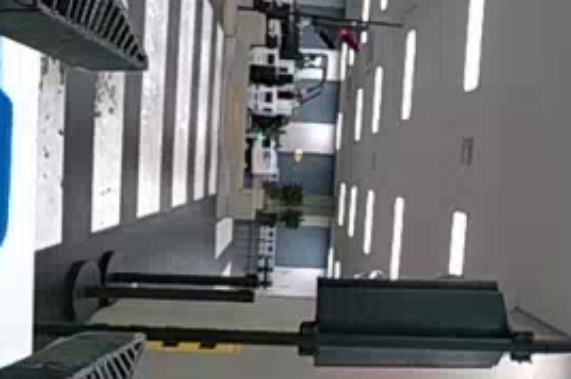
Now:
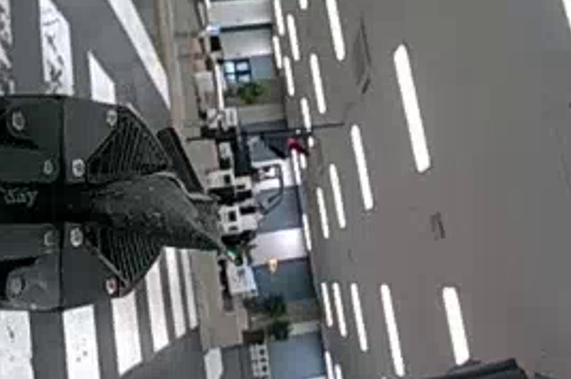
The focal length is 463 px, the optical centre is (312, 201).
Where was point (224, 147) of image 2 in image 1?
[274, 25]
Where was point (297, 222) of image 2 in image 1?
[331, 118]
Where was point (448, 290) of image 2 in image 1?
[459, 215]
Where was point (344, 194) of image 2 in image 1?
[384, 100]
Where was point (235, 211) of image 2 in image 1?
[272, 93]
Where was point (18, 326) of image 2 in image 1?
[53, 149]
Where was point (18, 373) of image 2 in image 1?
[49, 190]
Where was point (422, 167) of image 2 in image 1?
[469, 87]
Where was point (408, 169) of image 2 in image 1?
[454, 86]
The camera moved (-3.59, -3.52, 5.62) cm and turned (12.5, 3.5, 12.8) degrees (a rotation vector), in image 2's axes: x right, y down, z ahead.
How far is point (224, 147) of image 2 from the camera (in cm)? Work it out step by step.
In image 1: (274, 25)
Lens distortion: small
Corrected for the turn = (274, 25) rotated by (-12.5, -3.5, -12.8) degrees = (223, 147)
Parallax in x = 223 - 224 = -1 px, too small to triangulate
Depth ~ 842.4 cm
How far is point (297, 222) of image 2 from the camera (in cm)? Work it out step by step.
In image 1: (331, 118)
Lens distortion: small
Corrected for the turn = (331, 118) rotated by (-12.5, -3.5, -12.8) degrees = (295, 220)
Parallax in x = 295 - 297 = -2 px, too small to triangulate
Depth ~ 1161.7 cm
